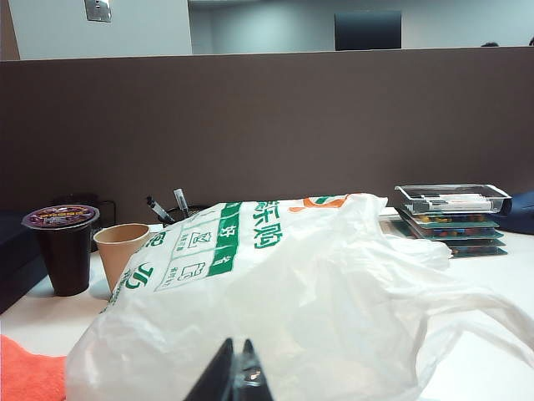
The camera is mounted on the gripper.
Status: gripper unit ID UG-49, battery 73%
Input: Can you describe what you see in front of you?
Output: A white plastic bag with green print lies on a white desk in front of a dark partition, with a dark cup and a tan paper cup to the left, pens behind it, and a stack of boards under a clear case to the right.
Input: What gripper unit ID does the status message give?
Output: UG-49
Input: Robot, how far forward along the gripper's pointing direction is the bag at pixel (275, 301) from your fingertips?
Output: Roughly 15.2 centimetres.
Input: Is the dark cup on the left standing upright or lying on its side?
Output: The dark cup is standing upright.
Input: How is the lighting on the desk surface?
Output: Bright, with some washed-out white areas.
